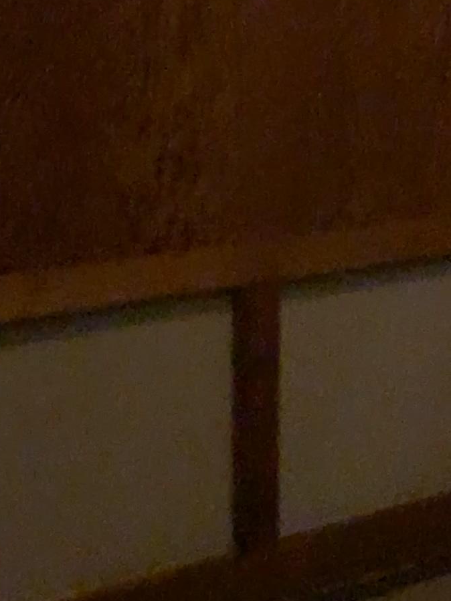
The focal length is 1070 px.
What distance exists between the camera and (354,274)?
259cm

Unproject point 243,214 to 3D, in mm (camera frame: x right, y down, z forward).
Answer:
(41, -192, 2386)

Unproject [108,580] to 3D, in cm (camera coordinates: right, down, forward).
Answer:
(-27, 64, 246)

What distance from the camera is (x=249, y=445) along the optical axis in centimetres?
255

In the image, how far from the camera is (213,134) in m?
2.30

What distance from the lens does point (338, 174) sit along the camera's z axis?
8.16ft

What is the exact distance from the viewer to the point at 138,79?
218 cm

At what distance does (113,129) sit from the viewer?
218 cm

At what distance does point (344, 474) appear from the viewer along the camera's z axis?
273cm

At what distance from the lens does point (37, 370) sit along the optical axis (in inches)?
88.7

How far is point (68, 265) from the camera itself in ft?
7.23
